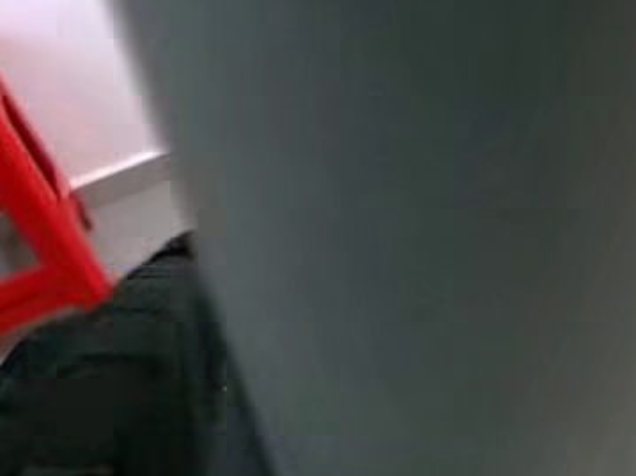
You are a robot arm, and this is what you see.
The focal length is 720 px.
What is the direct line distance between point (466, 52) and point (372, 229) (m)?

about 0.015 m

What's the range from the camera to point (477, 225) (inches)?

about 2.0 in

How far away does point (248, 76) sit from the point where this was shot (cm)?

about 4.7 cm

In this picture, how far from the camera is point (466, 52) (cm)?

about 4.3 cm

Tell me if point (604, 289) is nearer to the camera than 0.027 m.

no

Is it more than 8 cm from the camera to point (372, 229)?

no

